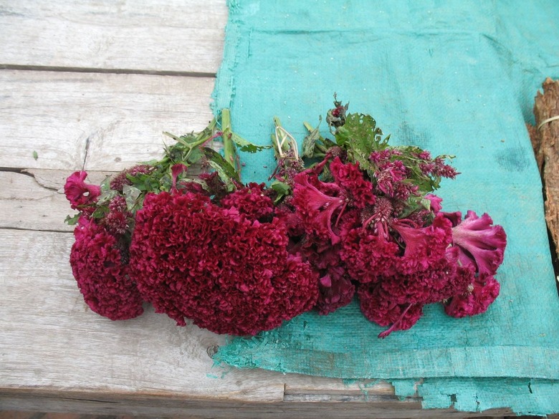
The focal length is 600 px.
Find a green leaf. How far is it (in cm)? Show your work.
Location: (360, 138)
Edge pixels: (349, 114), (372, 167)
Apparent size = √((372 − 349)² + (167 − 114)²) = 58 px
Physical size ≈ 5.0 cm
Distance from the camera = focal length × physical size ÷ apparent size = 600 × 5.0 ÷ 58 = 51.7 cm
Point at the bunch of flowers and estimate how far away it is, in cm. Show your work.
Location: (284, 233)
Edge pixels: (76, 233), (502, 233)
Apparent size = 502 − 76 = 426 px
Physical size ≈ 35.5 cm
Distance from the camera = focal length × physical size ÷ apparent size = 600 × 35.5 ÷ 426 = 50.0 cm
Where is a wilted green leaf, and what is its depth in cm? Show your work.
Location: (246, 144)
Edge pixels: (231, 138), (270, 147)
Apparent size = √((270 − 231)² + (147 − 138)²) = 40 px
Physical size ≈ 4.0 cm
Distance from the camera = focal length × physical size ÷ apparent size = 600 × 4.0 ÷ 40 = 60.0 cm
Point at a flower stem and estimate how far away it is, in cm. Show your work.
Location: (227, 138)
Edge pixels: (224, 109), (231, 166)
Apparent size = √((231 − 224)² + (166 − 109)²) = 57 px
Physical size ≈ 5.8 cm
Distance from the camera = focal length × physical size ÷ apparent size = 600 × 5.8 ÷ 57 = 61.1 cm
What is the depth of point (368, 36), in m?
0.719
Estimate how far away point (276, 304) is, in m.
0.494
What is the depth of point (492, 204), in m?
0.632
